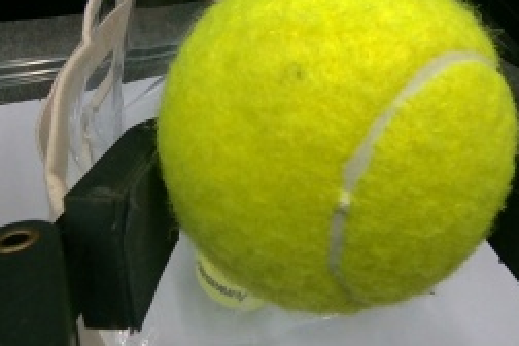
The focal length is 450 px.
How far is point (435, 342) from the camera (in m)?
0.336
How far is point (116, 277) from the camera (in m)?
0.066
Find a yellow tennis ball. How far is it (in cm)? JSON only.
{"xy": [336, 128], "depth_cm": 4.9}
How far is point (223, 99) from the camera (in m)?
0.054
